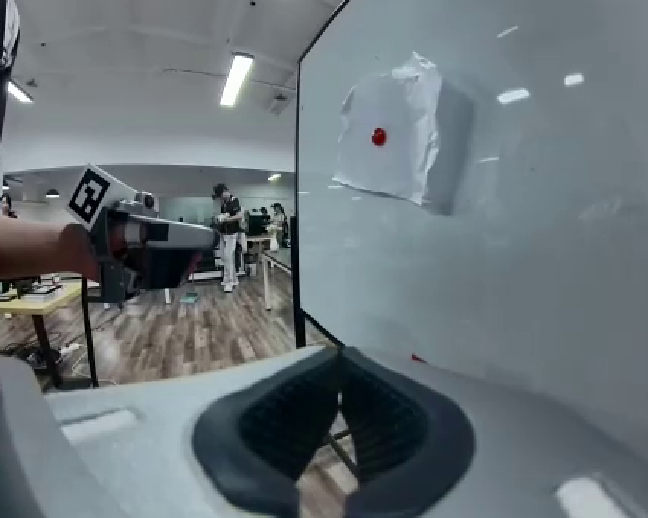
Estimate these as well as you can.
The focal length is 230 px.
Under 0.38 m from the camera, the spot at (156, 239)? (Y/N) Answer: Y
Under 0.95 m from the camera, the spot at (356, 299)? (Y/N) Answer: Y
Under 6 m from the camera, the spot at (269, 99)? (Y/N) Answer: Y
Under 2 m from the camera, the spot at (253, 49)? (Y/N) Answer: N
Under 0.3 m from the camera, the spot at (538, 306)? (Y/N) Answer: Y
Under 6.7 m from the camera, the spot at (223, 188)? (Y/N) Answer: Y
